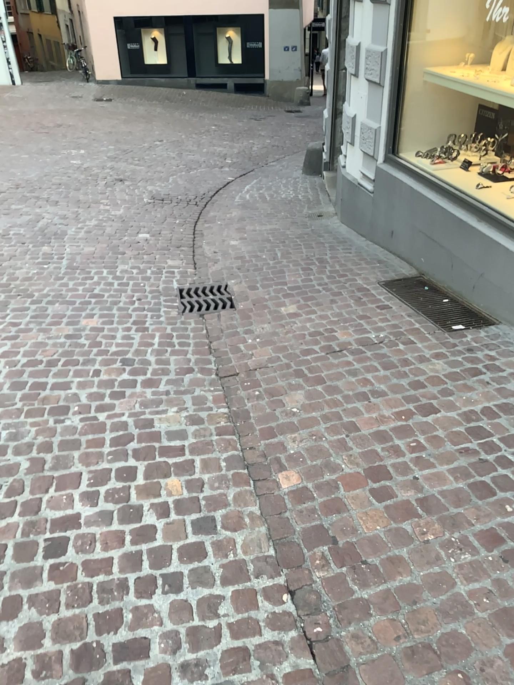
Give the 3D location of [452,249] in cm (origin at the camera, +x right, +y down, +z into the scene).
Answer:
(128, -56, 374)

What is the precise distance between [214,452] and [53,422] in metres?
0.77

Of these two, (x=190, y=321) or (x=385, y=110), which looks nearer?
(x=190, y=321)

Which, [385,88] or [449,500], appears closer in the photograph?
[449,500]

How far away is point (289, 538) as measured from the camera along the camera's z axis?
6.59ft

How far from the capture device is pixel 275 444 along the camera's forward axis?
2.50 metres

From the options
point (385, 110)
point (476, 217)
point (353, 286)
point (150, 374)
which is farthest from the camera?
point (385, 110)

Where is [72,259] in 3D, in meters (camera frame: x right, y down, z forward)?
(-1.47, -0.60, 4.60)

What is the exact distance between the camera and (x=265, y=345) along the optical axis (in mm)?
3354

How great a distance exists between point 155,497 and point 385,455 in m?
0.94

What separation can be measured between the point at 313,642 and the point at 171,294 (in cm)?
279

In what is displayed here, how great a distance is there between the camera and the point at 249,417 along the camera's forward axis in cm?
269

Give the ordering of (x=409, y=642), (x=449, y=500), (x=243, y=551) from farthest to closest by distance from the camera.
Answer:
(x=449, y=500) > (x=243, y=551) > (x=409, y=642)

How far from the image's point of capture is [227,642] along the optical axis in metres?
1.66

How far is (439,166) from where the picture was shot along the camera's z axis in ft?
14.8

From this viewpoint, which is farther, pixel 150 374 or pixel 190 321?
pixel 190 321

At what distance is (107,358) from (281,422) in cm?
112

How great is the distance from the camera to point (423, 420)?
257 centimetres

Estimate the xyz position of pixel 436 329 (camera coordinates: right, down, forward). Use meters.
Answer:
(1.07, -0.04, 3.42)

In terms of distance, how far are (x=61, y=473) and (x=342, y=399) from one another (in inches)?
51.6

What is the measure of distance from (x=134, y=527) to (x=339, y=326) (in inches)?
74.5

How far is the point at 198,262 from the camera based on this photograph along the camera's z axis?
463 cm

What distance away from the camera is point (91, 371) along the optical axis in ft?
9.99
